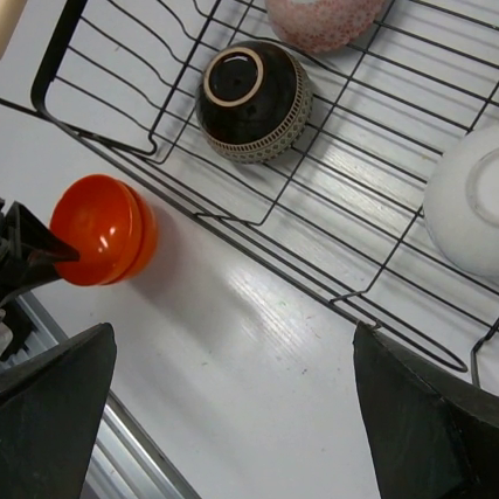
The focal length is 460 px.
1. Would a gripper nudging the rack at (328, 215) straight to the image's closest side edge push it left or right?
right
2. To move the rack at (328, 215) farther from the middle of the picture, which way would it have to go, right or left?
right
